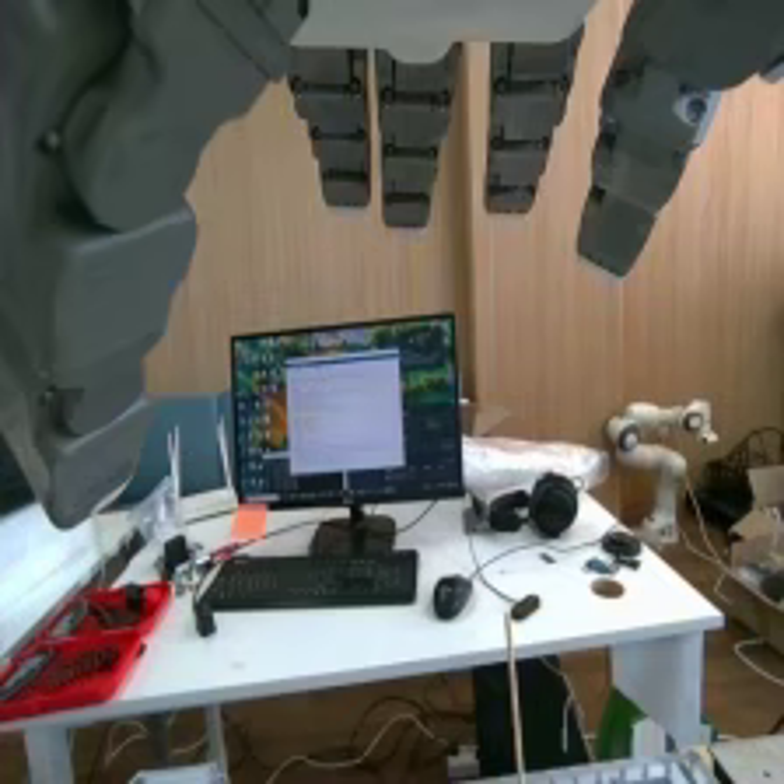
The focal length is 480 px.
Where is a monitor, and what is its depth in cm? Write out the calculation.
Pixel: (355, 418)
Endpoints: (237, 441), (461, 430)
Size in the image = √((461 − 237)² + (441 − 430)²) = 224 px
Real size ≈ 53.7 cm
Distance from the camera = focal length × real size ÷ size in the image = 480 × 53.7 ÷ 224 = 115.1 cm
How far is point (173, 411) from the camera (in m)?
2.543
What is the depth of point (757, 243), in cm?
278.5
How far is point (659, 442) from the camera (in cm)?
285.4
